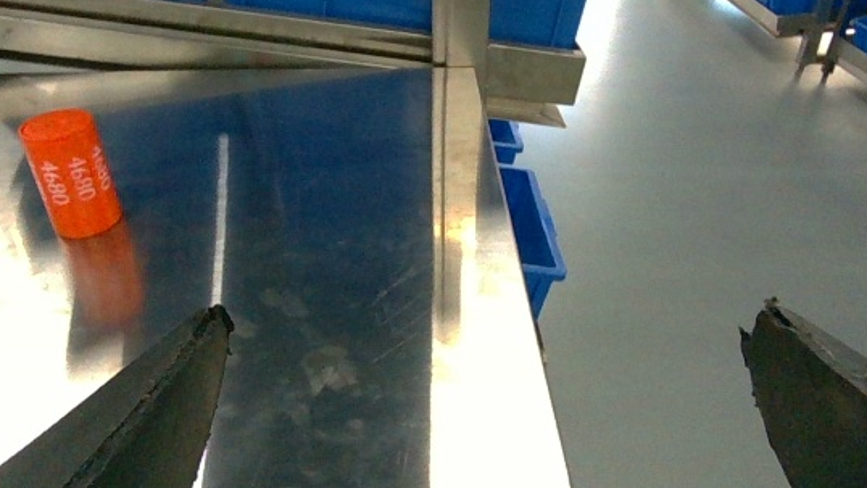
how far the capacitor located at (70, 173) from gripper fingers 42.9 cm
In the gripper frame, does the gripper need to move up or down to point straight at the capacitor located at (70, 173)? down
